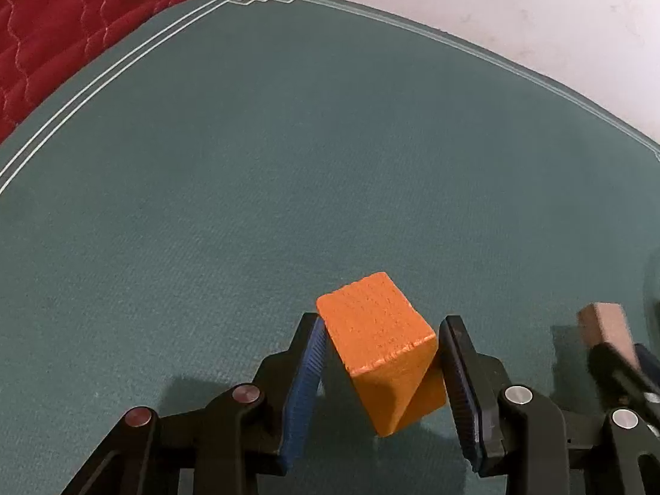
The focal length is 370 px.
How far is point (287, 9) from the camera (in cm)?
36.2
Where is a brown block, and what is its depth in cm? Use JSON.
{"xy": [607, 325], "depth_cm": 16.1}
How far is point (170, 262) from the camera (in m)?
0.161
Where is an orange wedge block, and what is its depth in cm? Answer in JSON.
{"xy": [385, 349], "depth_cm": 10.1}
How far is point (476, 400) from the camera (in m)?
0.072
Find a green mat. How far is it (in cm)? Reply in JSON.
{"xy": [200, 212], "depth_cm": 18.3}
